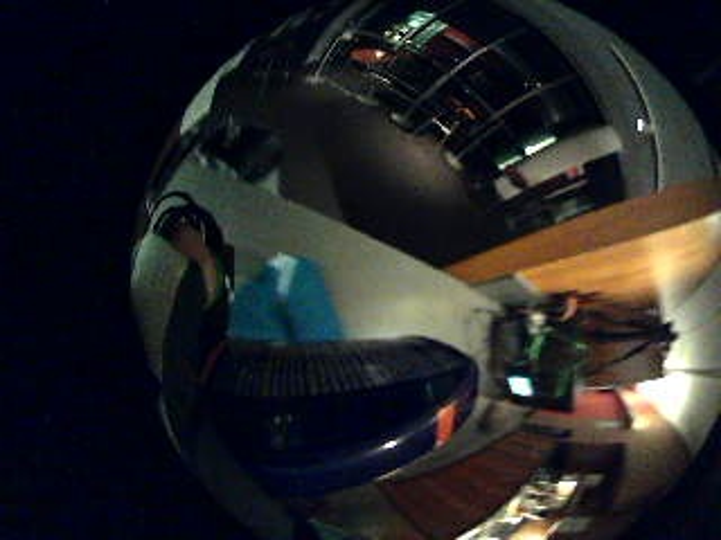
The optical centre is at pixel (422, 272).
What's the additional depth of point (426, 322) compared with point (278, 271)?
8.2 inches more distance.
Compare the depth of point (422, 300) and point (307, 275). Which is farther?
Probably point (422, 300).
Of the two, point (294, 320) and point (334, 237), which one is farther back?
It would be point (334, 237).
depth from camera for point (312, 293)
Maybe 14.5 inches.
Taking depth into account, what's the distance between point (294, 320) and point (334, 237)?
9.5 inches
